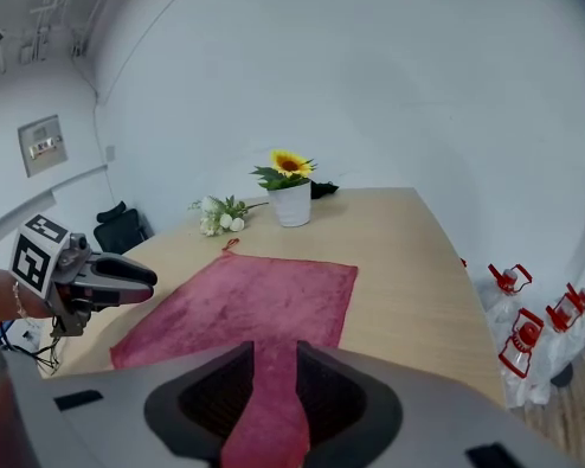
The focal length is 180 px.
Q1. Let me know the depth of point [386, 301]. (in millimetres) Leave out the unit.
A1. 188

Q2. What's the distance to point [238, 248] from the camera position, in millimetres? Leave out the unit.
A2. 388

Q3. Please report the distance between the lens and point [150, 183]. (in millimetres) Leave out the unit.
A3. 1269

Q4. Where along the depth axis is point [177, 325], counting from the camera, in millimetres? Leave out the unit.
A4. 196

